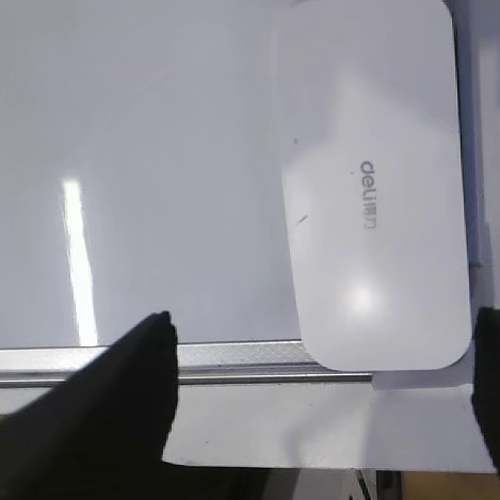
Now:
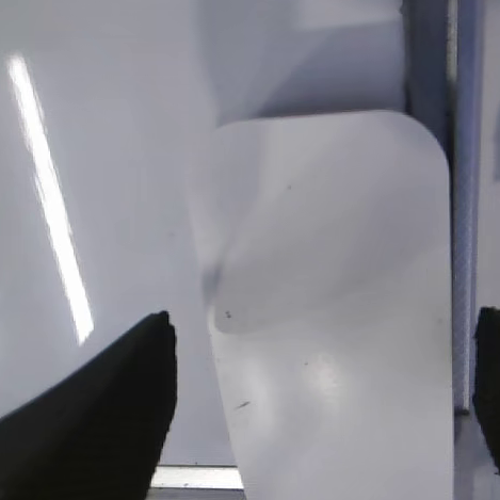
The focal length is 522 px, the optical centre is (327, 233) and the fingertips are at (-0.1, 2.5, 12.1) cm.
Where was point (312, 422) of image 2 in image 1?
[357, 226]
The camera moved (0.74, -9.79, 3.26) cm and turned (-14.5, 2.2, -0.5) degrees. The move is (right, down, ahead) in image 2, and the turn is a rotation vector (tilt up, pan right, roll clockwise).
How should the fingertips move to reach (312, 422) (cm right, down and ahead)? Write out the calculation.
In image 1: (357, 226)
Lens distortion: small
With the camera's turn undone = (357, 226) rotated by (14.5, -2.2, 0.5) degrees = (338, 91)
Disparity in y = 91 - 422 = -331 px
Pixels from centre = 91 - 233 = -142 px
Depth = (focal length * move down - pixels from centre * move ahead) / disparity = (522 * (-9.79) - (-142) * 3.26) / (-331) = (-5110.38 - (-462.92)) / (-331) = -4647.46 / (-331) = 14.0 cm
Right of the camera = (x - centre x) * depth / focal length = (312 - 327) * 14.0 / 522 = -0.4 cm
Down from the camera = (y - centre y) * depth / focal length = (422 - 233) * 14.0 / 522 = 5.1 cm
From the fingertips = (right, down, depth) - fingertips = (-0.4, 5.1, 14.0) - (-0.1, 2.5, 12.1) = (-0.3, 2.6, 1.9) cm
Between the fingers? no
